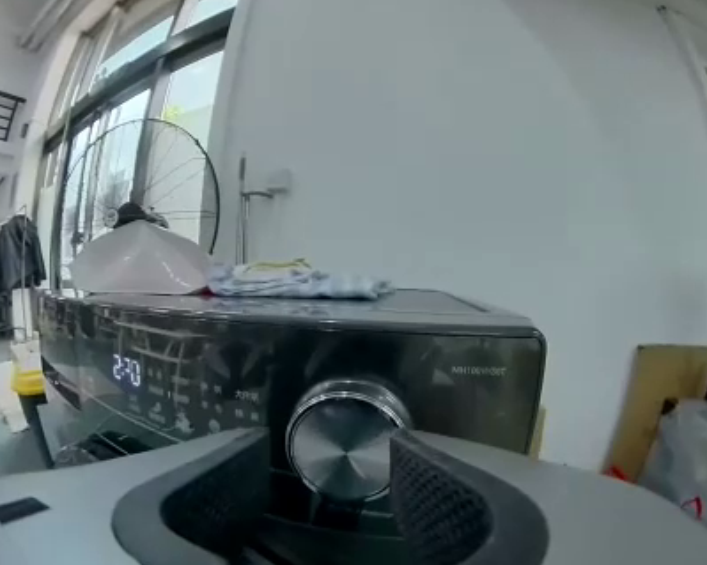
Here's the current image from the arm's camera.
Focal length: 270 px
> I'd like the distance from the camera to point (209,188). Tell me briefly.
Roughly 0.970 metres from the viewpoint.
> Give the 3D distance separating point (564,146) and point (339,282). Tell me briefly.
Estimated: 0.990 metres.
> Is the camera more than 0.5 metres away from point (339,282)? Yes or no?
no
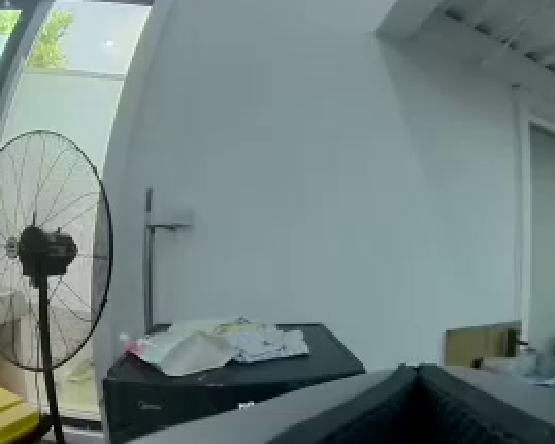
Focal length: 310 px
> I'd like the distance from the camera to point (397,207). Tell me briefly.
Roughly 1.517 metres from the viewpoint.
> Give the 3D distance separating point (543,306) and point (475,153). Tell me briefly.
Estimated: 1.435 metres.
> Is the camera more than 1.1 metres away from point (545,77)? Yes or no?
yes
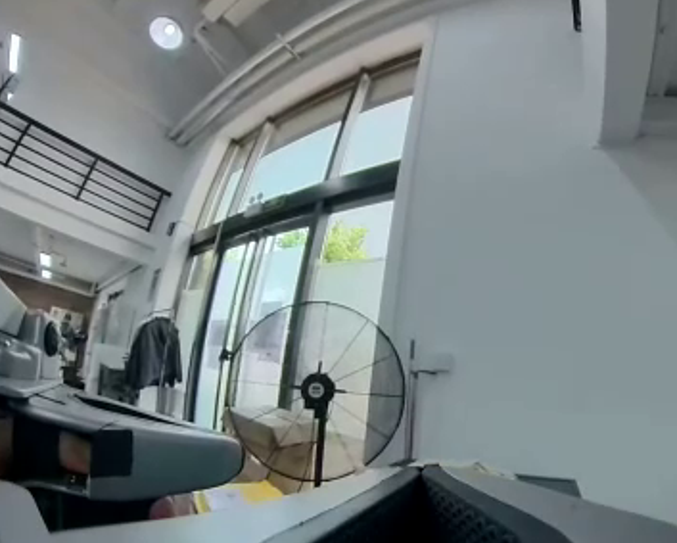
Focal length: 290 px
> I'd like the distance from the camera to point (302,219). Tell me briefly.
Roughly 2.551 metres from the viewpoint.
> Give the 3D distance separating point (229,340) and point (576,386). Tell me briefly.
Estimated: 2.582 metres.
> Is the camera more than 6 metres away from point (229,340)? Yes or no?
no
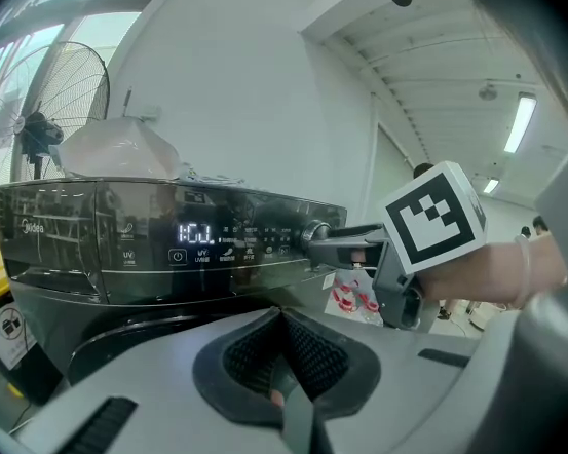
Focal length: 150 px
> I'd like the distance from the camera to point (264,145). Tell me briefly.
Roughly 0.921 metres from the viewpoint.
> Give the 3D distance separating point (325,250) and point (239,284). Tell me briefly.
Estimated: 0.113 metres.
> Is the camera more than 0.57 metres away from point (274,97)? Yes or no?
yes
